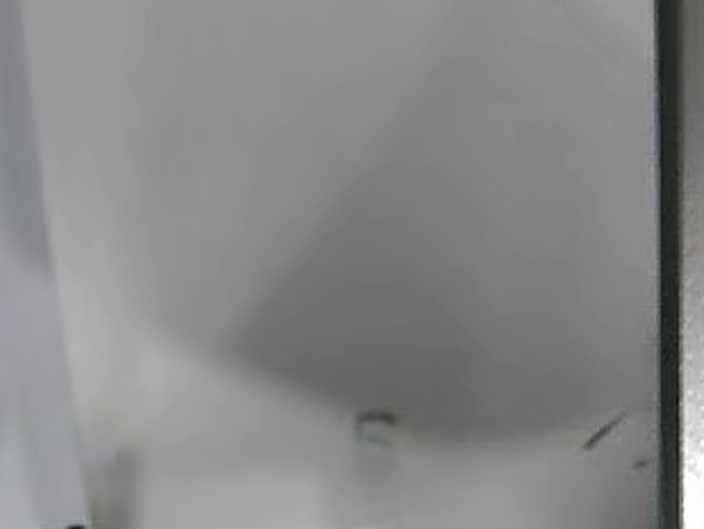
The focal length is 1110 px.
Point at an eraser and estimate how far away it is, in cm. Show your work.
Location: (352, 381)
Endpoints: (80, 408), (647, 399)
Apparent span = √((647 − 80)² + (408 − 399)²) = 567 px
Real span ≈ 5.8 cm
Distance = focal length × real span ÷ apparent span = 1110 × 5.8 ÷ 567 = 11.4 cm
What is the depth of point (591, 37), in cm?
10.8
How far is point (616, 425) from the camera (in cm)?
11.5
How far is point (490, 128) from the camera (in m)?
0.11
